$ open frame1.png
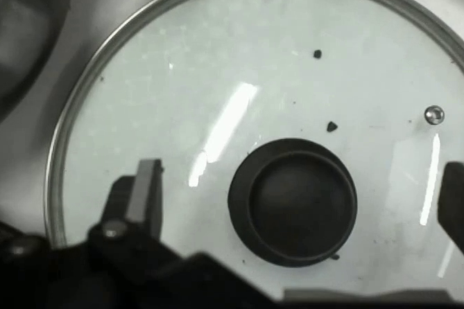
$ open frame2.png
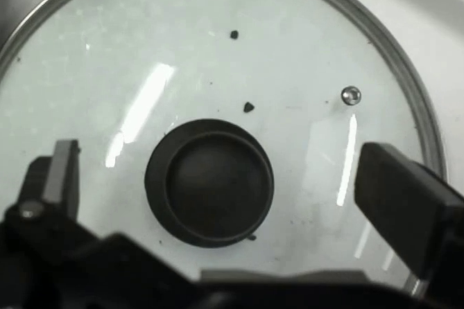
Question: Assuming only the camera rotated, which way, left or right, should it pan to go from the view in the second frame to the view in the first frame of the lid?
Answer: left

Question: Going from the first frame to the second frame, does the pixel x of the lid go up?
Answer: no

